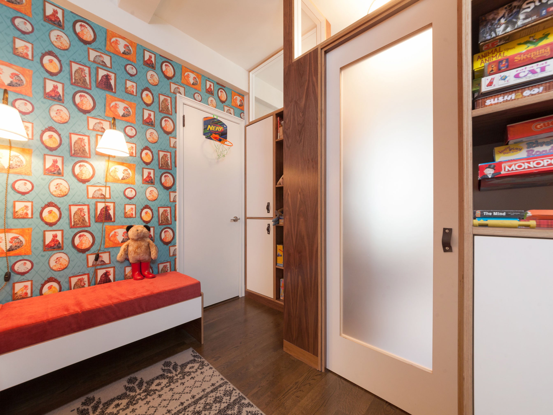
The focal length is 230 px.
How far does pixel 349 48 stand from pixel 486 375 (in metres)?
1.80

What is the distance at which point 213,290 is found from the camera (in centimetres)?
276

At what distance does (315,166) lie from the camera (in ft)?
5.43

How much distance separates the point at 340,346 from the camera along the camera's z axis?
5.05 ft

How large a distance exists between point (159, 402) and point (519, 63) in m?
2.32

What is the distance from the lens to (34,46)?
5.52ft

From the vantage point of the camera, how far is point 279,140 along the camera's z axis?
2656 millimetres

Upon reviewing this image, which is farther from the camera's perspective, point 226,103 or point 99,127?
point 226,103

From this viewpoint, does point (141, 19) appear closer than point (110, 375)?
No

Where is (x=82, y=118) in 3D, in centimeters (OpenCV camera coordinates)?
(-162, -74, 189)

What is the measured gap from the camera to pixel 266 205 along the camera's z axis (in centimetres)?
280

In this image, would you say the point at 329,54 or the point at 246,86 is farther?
the point at 246,86

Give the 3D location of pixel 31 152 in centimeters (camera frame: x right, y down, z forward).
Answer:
(-180, -41, 165)

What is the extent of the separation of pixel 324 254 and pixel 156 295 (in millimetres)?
1286

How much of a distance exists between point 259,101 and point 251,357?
3.15 m

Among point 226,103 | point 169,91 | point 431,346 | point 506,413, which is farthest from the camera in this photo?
point 226,103

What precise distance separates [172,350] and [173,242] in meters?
1.01

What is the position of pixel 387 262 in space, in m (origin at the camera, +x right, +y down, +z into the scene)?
(0.63, 0.31, 1.33)

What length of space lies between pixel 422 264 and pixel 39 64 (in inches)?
115

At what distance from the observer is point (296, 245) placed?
1770mm

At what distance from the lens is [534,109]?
857 mm

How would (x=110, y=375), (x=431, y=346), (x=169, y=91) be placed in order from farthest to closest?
1. (x=169, y=91)
2. (x=110, y=375)
3. (x=431, y=346)

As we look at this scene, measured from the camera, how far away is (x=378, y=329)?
137 centimetres
